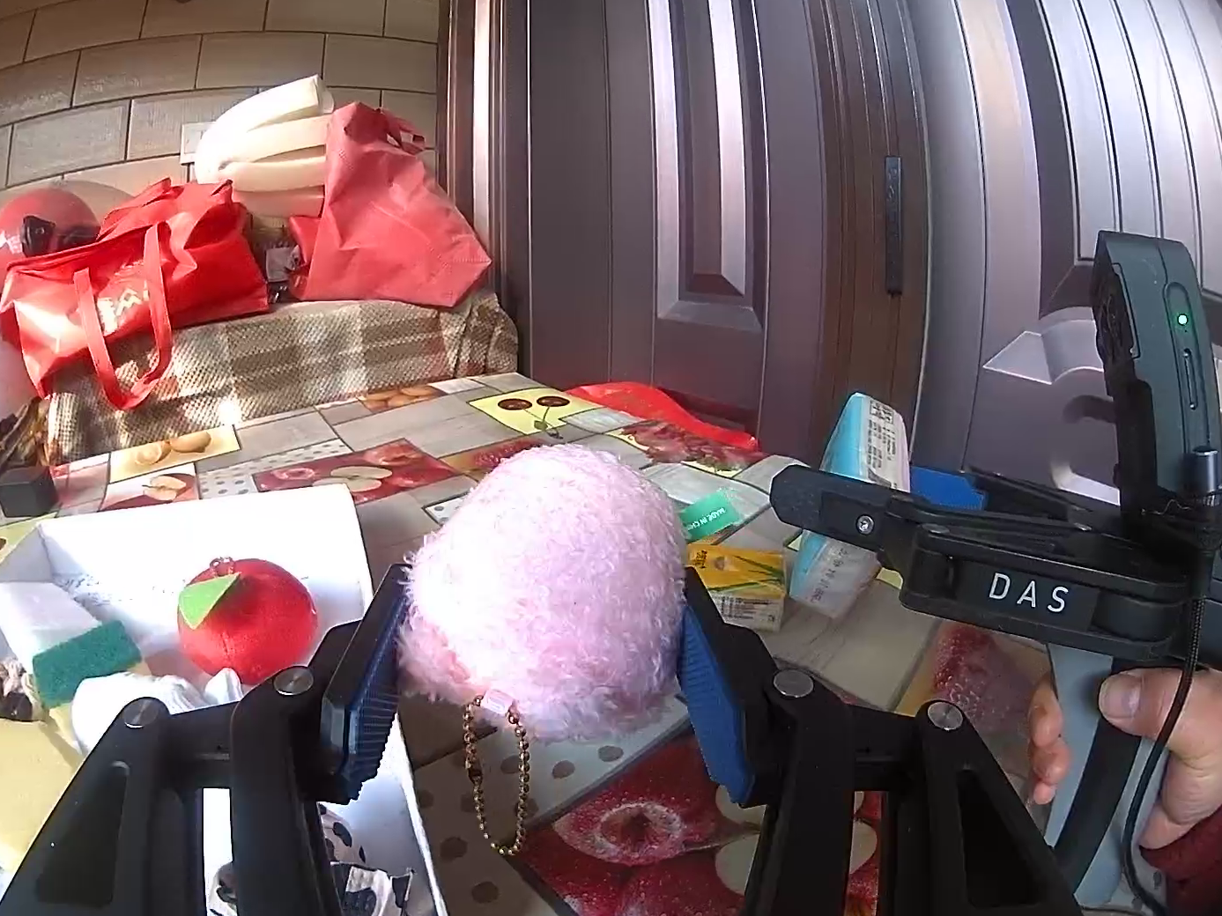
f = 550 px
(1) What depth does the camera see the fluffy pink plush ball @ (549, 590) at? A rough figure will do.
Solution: around 95 millimeters
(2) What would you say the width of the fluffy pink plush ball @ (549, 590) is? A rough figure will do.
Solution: around 54 millimeters
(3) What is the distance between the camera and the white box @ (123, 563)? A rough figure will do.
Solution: around 282 millimeters
